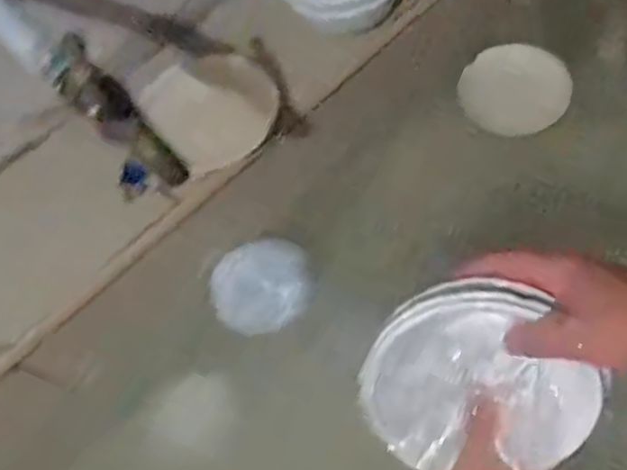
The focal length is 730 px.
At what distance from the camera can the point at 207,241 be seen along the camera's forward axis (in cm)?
67.3

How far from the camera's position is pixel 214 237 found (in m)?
0.672

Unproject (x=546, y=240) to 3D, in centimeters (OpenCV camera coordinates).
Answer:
(22.9, 0.6, 68.3)

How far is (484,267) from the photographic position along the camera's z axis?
0.440 m

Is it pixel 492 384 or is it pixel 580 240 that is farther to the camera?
pixel 580 240

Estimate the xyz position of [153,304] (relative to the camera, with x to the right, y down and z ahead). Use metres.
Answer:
(-0.127, 0.059, 0.672)

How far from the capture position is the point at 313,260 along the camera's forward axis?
2.268 ft

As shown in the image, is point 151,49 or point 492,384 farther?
point 151,49

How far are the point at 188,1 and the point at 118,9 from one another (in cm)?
5.6

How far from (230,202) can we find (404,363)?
0.248 metres

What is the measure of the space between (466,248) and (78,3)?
389 mm

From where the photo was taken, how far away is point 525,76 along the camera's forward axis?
68.8 centimetres

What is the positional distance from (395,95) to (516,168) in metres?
0.135

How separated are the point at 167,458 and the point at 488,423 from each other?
1.019ft

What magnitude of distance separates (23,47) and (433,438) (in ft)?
1.104

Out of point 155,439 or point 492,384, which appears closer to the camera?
point 492,384

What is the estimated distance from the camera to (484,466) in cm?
47.3

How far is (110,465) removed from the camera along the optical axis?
0.662 metres

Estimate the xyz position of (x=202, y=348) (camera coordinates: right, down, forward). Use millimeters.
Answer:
(-89, 99, 681)

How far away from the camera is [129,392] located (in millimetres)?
670

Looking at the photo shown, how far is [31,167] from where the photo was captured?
26.64 inches
